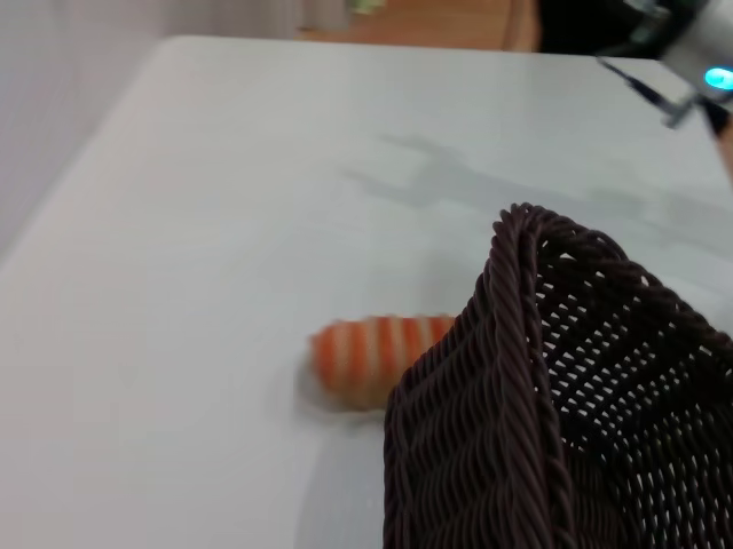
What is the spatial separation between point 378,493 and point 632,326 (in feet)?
0.647

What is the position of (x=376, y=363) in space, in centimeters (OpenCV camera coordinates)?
(1.2, 6.0, 48.7)

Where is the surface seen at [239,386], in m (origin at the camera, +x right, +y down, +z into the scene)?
(-0.090, 0.082, 0.526)

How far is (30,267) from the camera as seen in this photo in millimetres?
623

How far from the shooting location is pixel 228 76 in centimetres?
87.4

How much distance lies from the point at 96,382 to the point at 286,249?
0.201 m

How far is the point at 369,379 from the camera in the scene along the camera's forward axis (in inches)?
19.19

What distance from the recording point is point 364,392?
49.3 centimetres

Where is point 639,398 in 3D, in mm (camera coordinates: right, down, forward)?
(185, 80, 464)

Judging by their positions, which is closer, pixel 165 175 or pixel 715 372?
pixel 715 372

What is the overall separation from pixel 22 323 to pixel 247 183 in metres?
0.251

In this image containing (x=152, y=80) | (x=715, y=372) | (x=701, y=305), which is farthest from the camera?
(x=152, y=80)

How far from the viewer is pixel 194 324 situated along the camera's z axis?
57.2 cm

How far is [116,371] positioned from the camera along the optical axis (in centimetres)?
53.8

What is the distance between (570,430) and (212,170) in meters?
0.441

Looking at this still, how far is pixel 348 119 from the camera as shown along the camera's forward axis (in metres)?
0.799

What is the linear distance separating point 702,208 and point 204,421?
511 mm

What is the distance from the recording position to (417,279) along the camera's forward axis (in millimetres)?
611

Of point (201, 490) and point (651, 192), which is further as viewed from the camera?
point (651, 192)

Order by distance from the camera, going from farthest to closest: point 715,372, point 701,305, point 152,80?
point 152,80, point 701,305, point 715,372

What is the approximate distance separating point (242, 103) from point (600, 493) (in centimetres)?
58.3

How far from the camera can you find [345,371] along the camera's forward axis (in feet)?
1.606

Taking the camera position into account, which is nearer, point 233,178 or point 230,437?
point 230,437
